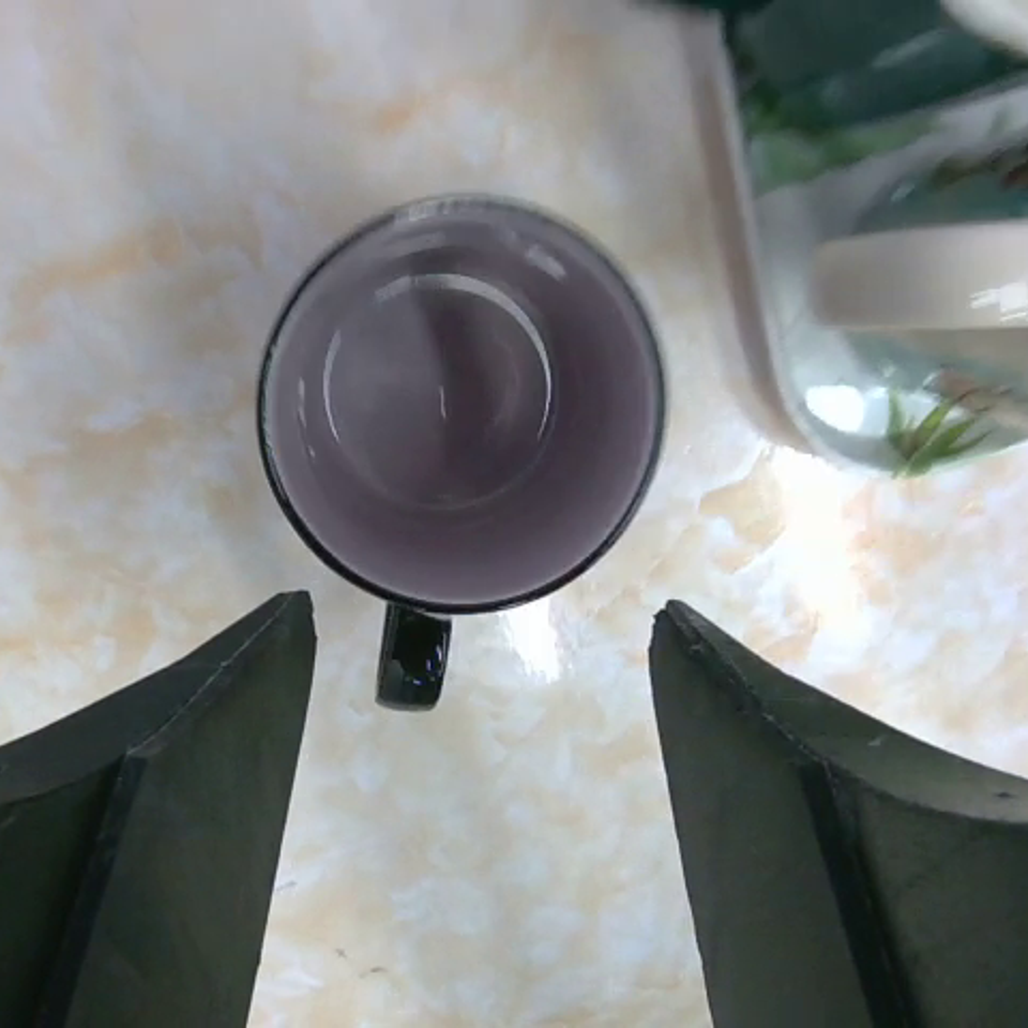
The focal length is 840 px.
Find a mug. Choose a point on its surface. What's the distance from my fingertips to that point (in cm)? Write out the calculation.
Where the fingertips would meet: pixel (476, 623), depth ≈ 14.9 cm
Mug: pixel (463, 401), depth ≈ 22.7 cm
Forward = object depth - fingertip depth = 22.7 - 14.9 = 7.8 cm
Right of the fingertips ≈ -0.3 cm
Down from the fingertips ≈ -5.0 cm
Total distance = √(forward² + right² + down²) = √(7.8² + (-0.3)² + (-5.0)²) = 9.3 cm
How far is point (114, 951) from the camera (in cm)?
7.2
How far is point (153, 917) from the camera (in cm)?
8.0
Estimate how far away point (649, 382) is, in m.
0.183
